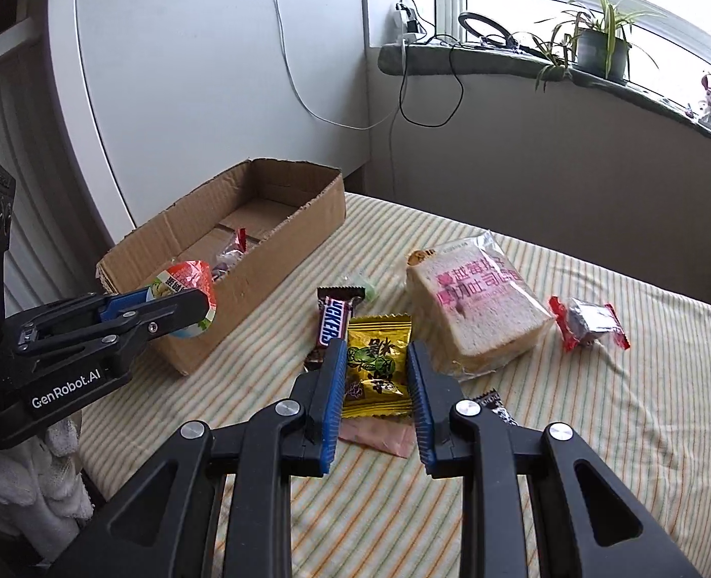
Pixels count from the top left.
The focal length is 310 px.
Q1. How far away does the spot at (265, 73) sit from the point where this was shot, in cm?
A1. I'd say 41.3 centimeters.

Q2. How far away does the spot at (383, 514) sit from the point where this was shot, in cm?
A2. I'd say 14.8 centimeters.

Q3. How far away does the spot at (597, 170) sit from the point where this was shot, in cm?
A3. I'd say 46.8 centimeters.

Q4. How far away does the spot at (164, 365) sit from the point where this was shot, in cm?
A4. I'd say 23.1 centimeters.

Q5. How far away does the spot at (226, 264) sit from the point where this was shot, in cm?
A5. I'd say 24.7 centimeters.

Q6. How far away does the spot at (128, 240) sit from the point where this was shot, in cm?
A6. I'd say 27.6 centimeters.

